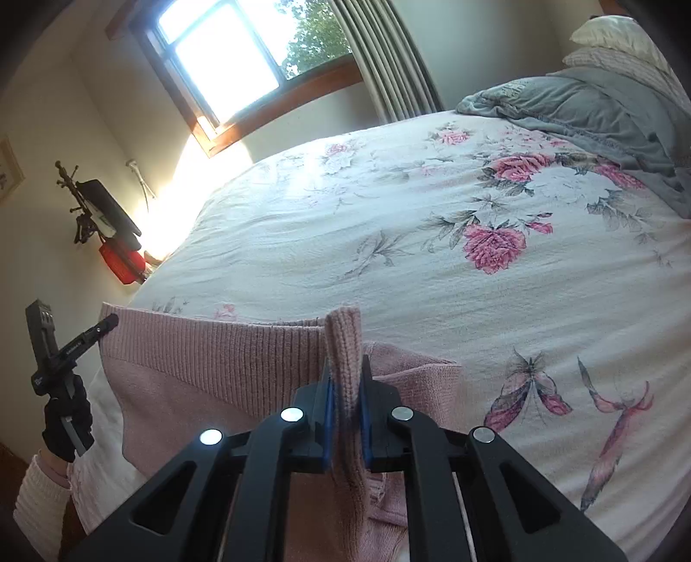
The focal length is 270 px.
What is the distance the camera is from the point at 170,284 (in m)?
0.60

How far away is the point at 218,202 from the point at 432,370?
998 millimetres

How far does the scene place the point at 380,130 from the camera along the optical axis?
0.83 metres

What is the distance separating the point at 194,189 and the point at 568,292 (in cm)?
250.2

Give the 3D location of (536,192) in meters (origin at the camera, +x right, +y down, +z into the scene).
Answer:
(0.291, -0.156, 0.309)

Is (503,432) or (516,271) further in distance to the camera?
(516,271)

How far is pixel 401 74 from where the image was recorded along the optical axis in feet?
3.52

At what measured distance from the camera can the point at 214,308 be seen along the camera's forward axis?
1.520 ft

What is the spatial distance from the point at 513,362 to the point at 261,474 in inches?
9.44

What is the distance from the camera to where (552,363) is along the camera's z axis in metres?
0.19

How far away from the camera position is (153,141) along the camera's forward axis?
1555 mm

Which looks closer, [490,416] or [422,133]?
[490,416]

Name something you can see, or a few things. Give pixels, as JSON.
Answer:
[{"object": "sweater", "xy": [207, 359]}]

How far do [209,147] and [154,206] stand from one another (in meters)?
0.86

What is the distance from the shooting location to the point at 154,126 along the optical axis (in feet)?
4.77

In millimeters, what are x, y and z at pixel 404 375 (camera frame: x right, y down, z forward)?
(51, 70, 221)

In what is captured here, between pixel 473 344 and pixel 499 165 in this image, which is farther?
pixel 499 165

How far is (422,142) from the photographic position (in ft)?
2.18
